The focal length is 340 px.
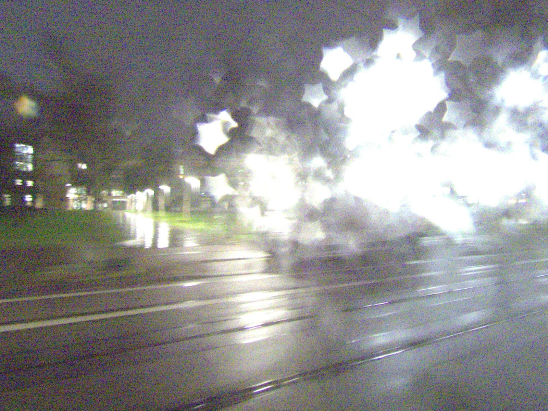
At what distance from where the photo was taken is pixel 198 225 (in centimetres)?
2067

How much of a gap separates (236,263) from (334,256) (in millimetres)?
3513

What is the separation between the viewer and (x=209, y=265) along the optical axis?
8995mm

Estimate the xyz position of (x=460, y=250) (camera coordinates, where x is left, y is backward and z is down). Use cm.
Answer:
(-739, -1316, 171)

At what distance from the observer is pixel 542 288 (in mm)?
6410

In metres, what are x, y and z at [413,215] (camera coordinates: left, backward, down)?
(-4.92, -11.74, 0.36)

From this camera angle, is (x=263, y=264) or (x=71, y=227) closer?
(x=263, y=264)

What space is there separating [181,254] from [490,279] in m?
8.17

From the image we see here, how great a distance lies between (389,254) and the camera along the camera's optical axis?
11558 millimetres

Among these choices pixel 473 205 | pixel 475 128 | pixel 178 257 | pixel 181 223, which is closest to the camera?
pixel 178 257

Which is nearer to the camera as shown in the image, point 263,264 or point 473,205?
point 263,264

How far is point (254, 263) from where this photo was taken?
31.2 ft

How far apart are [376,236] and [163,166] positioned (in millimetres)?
30682

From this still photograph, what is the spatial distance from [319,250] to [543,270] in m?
5.61

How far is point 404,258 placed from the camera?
10.6m

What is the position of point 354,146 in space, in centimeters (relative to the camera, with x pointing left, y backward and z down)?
(-1136, -4717, -791)

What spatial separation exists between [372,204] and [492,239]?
30.5 feet

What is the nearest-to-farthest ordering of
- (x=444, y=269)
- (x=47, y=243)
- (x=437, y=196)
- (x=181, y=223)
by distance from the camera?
(x=444, y=269) → (x=47, y=243) → (x=181, y=223) → (x=437, y=196)

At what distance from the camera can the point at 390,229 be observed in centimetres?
1130

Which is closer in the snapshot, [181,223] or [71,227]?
[71,227]

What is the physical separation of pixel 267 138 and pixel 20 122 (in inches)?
567

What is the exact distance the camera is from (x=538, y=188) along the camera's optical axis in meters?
41.5

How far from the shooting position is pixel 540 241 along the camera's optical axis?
1644 centimetres
